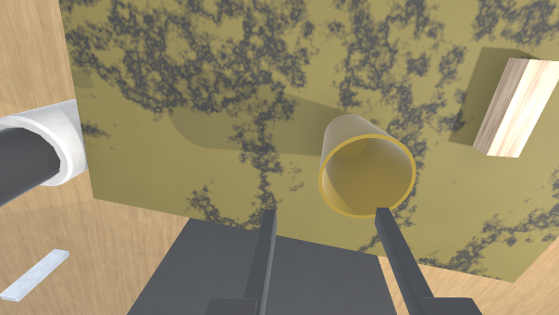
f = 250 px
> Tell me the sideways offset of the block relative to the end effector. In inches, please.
7.6 inches right
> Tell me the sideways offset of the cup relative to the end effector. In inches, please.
2.0 inches right
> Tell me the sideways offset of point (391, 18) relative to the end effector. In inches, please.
2.7 inches right
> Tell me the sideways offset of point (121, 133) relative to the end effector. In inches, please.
9.0 inches left
